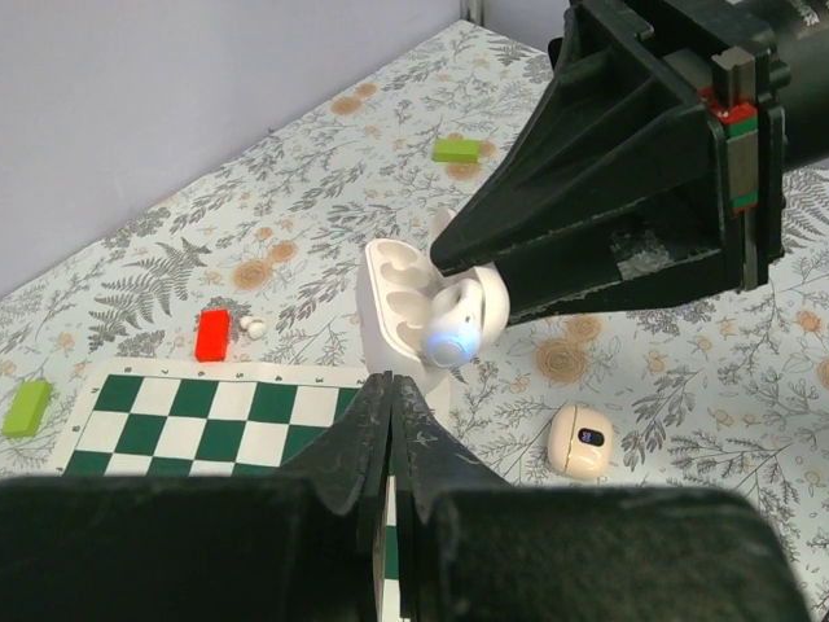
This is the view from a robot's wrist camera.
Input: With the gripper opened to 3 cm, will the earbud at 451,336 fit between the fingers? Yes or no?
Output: yes
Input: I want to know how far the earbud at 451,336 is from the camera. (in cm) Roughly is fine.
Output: 15
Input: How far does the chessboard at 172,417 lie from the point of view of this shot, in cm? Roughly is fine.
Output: 48
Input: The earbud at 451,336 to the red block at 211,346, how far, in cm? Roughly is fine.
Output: 41
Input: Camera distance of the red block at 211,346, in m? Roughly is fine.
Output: 0.51
